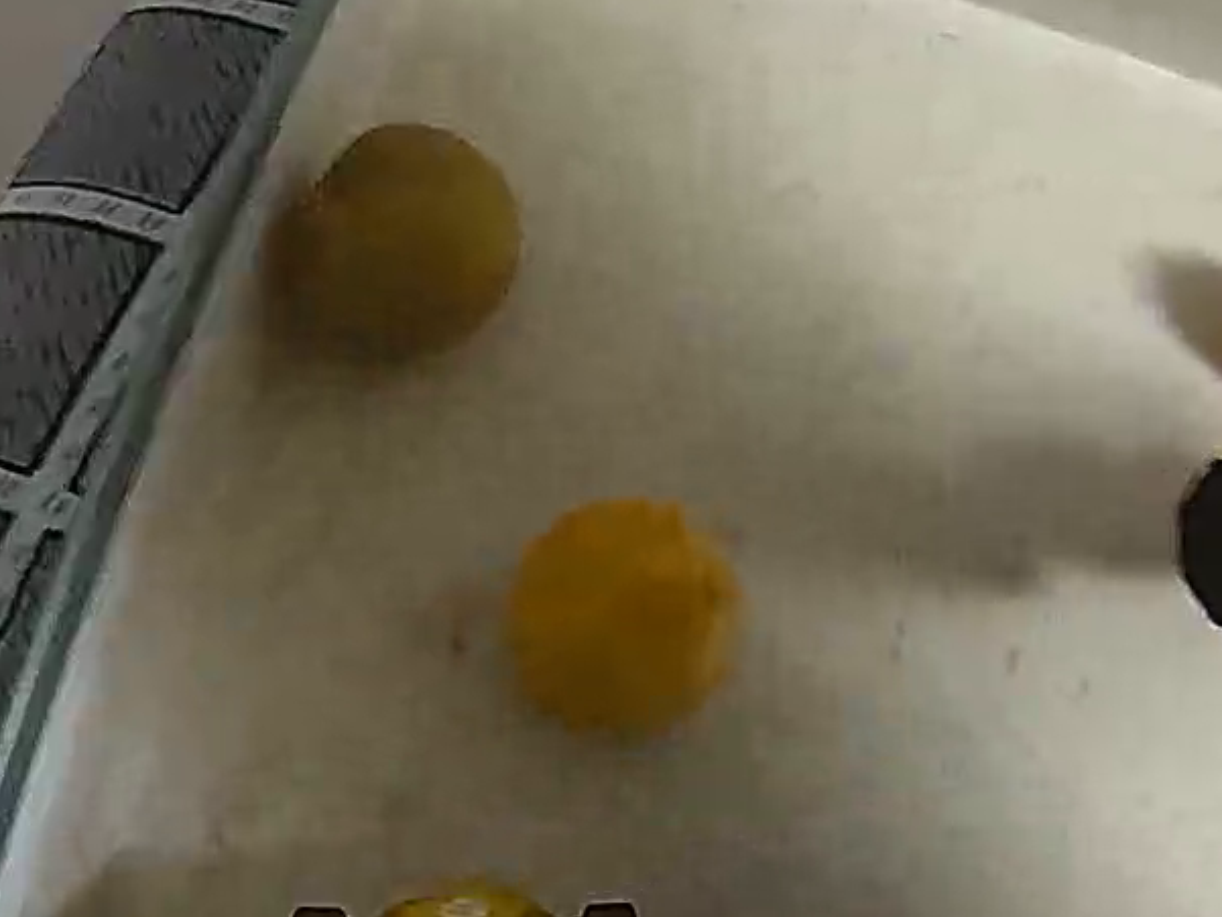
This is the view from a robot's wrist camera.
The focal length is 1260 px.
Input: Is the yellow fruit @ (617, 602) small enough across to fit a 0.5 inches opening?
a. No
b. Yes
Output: a
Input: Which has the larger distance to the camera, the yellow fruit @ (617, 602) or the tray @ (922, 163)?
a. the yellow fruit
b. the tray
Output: b
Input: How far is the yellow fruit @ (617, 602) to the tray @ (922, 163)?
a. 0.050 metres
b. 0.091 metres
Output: b
